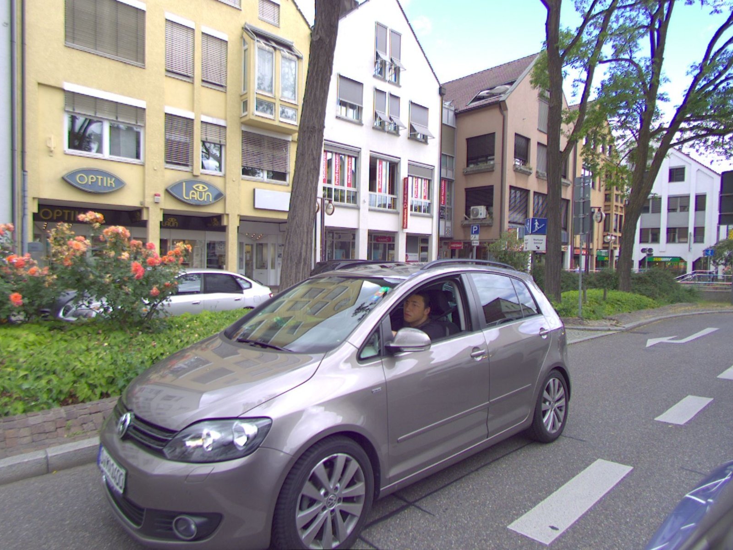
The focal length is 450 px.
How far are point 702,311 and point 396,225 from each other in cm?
1405

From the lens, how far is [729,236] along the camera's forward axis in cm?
4458

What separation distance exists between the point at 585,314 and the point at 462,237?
1899cm

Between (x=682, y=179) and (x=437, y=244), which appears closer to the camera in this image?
(x=437, y=244)

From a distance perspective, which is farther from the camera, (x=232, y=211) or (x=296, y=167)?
(x=232, y=211)

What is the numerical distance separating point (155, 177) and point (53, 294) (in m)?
12.5

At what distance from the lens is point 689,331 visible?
1181 cm

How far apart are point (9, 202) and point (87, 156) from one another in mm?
2784

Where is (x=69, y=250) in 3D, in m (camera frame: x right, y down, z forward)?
(-3.45, -0.28, 5.05)

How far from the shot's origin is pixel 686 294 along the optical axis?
20007mm

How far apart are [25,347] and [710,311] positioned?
19.9 metres

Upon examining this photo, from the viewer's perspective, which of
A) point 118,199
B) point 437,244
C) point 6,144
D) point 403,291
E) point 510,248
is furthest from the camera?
point 437,244

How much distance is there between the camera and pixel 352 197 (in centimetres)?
2336

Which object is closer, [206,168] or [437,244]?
[206,168]

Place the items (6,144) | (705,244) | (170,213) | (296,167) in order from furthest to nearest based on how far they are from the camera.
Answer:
(705,244), (170,213), (6,144), (296,167)

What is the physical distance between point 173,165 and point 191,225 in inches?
136

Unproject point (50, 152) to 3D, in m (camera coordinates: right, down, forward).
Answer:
(-10.16, -3.79, 13.92)

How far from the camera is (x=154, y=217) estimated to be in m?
16.2

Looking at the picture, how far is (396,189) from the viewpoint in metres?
26.0

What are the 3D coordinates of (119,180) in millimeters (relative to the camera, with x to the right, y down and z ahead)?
(-8602, -3169, 15230)

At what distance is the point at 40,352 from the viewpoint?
453cm

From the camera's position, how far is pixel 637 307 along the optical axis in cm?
1522

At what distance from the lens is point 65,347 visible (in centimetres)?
462
